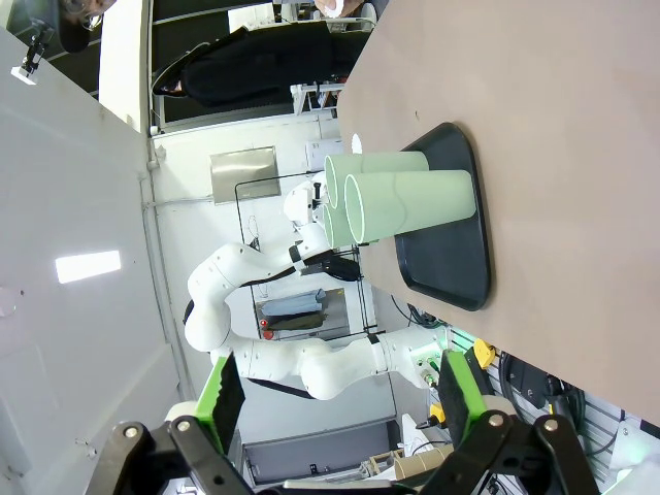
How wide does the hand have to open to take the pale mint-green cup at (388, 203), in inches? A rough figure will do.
About 3 in across.
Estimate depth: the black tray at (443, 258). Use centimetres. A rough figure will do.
Somewhere near 58 cm.
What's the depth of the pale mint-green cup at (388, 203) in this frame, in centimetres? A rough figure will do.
About 42 cm.
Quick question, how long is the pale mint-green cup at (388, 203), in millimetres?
Somewhere around 169 mm.
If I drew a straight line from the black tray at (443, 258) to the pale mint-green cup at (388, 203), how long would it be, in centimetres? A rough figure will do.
I get 21 cm.
